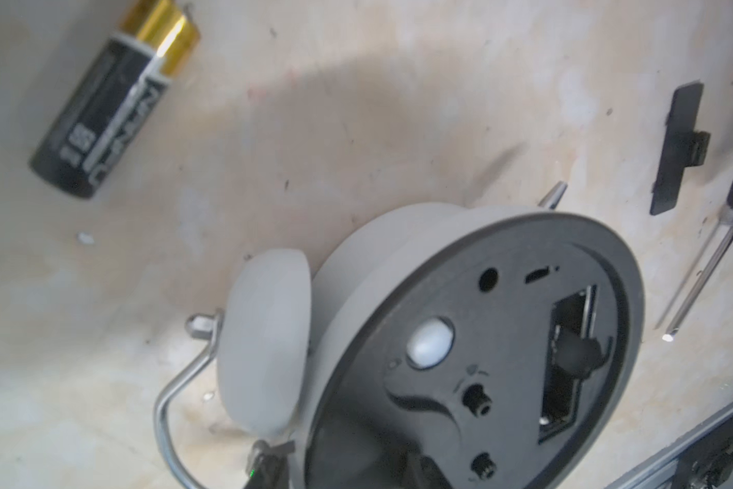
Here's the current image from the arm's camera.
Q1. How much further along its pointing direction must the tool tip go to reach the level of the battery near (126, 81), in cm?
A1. Around 2.4 centimeters

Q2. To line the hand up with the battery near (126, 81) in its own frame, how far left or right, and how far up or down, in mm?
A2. Left 47 millimeters, then up 88 millimeters

